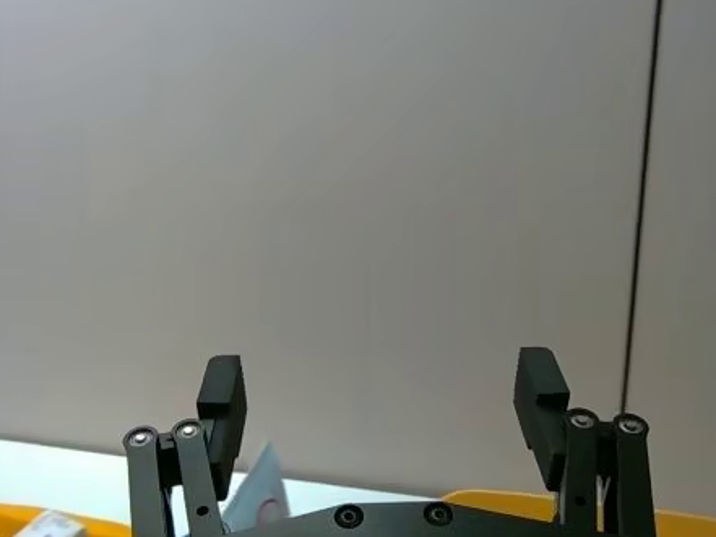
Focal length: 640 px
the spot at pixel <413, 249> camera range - 0.493 meters
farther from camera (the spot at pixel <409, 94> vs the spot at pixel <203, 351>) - the spot at pixel <203, 351>
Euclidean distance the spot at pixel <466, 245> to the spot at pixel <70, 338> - 0.386 meters
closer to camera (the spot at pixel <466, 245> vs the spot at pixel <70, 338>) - the spot at pixel <466, 245>
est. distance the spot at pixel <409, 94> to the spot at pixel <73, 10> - 0.272 meters
